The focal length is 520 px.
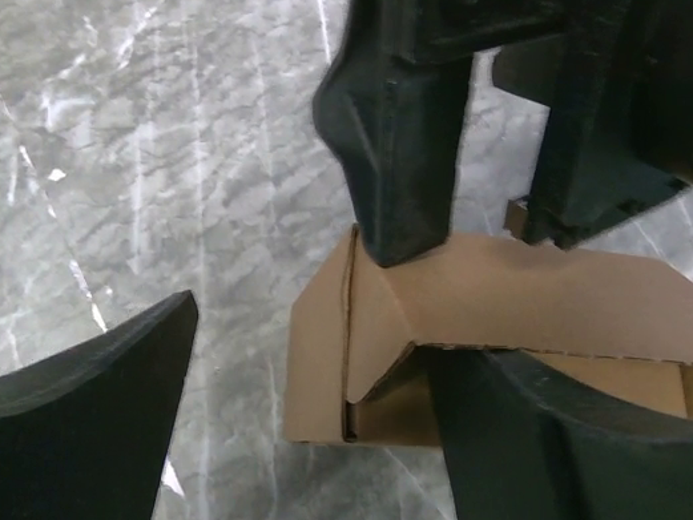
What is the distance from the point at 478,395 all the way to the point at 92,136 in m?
0.223

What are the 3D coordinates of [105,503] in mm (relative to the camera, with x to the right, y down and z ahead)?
(-42, 42, 90)

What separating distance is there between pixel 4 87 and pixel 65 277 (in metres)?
0.102

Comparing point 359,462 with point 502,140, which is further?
point 502,140

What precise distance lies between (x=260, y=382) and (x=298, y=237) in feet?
0.234

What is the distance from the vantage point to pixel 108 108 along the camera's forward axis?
250 mm

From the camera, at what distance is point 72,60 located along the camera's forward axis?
25.3 centimetres

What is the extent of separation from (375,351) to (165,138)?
180mm

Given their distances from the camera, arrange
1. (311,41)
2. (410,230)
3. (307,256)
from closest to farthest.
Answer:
(410,230) → (307,256) → (311,41)

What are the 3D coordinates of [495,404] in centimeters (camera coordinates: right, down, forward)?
(2.5, 2.5, 8.9)

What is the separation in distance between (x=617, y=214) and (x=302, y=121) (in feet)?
0.606

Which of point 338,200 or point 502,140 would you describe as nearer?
point 338,200

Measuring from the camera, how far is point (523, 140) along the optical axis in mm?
313

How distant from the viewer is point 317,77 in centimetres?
28.9

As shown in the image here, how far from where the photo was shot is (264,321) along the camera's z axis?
0.237 meters

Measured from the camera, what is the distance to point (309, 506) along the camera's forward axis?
8.58 inches

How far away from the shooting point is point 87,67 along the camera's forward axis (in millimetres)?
254

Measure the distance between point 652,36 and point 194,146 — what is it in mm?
210

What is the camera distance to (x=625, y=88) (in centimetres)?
9.5

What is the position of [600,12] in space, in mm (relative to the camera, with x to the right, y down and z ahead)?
(43, -42, 87)

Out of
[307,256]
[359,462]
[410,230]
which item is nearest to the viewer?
[410,230]

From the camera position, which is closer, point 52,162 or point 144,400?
point 144,400

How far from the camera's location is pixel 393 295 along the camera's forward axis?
0.393ft
